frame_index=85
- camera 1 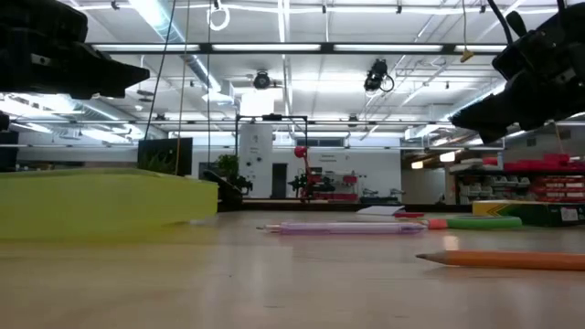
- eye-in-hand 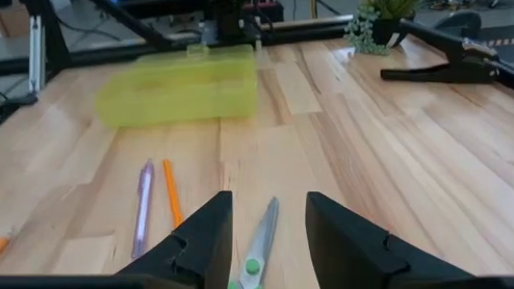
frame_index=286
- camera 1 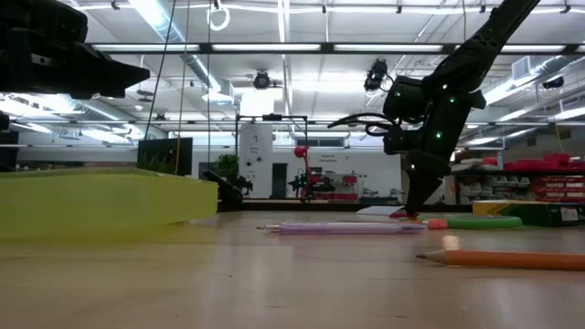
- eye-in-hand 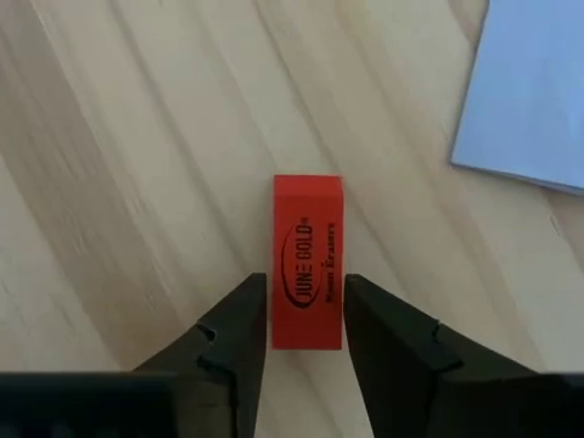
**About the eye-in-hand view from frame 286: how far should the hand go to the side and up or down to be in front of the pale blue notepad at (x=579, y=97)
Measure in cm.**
Right: 9.0 centimeters, then up: 4.9 centimeters

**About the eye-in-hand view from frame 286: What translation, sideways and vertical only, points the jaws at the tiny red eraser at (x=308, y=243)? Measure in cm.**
Left: 0.0 centimeters, then up: 1.1 centimeters

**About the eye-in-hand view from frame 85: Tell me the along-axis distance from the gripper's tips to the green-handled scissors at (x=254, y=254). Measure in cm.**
11.7 centimeters

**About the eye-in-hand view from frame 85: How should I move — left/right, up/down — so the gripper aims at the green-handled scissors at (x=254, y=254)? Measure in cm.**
Left: 0.1 centimeters, then down: 11.2 centimeters

